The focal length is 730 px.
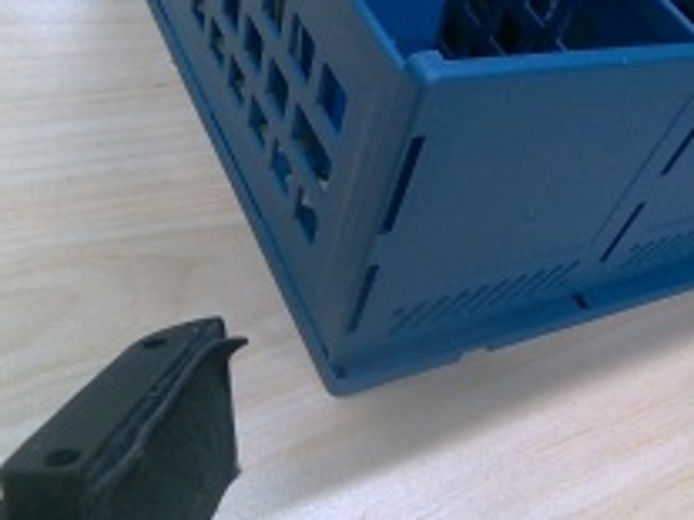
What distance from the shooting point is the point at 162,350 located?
0.297ft

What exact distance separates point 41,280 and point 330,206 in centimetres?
8.1

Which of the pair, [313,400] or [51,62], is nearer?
[313,400]

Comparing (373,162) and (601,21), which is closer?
(373,162)

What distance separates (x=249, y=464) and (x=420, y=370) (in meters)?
0.053

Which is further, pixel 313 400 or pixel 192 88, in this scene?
pixel 192 88

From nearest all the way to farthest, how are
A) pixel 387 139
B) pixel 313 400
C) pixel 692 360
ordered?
pixel 387 139 → pixel 313 400 → pixel 692 360

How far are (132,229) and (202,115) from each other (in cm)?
5.1

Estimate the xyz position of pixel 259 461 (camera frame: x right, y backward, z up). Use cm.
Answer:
(-2.0, -17.3, -4.8)

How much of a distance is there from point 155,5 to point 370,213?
0.534 ft

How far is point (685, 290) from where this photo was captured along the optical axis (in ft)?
0.786

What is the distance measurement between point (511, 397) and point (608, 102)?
0.291 ft

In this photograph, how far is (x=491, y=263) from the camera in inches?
7.03

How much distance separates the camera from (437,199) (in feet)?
0.484

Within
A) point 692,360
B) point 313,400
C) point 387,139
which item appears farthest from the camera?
point 692,360

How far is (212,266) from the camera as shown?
0.681 ft

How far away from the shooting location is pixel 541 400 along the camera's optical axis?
0.658 feet

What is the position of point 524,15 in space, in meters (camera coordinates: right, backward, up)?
(0.054, -0.219, 0.073)

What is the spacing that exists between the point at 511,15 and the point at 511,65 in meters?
0.109

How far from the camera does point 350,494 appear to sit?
0.172m

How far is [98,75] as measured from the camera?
0.248 metres

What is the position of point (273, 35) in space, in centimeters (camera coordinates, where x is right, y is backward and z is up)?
(-1.7, -17.8, 5.2)

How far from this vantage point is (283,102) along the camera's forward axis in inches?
7.28
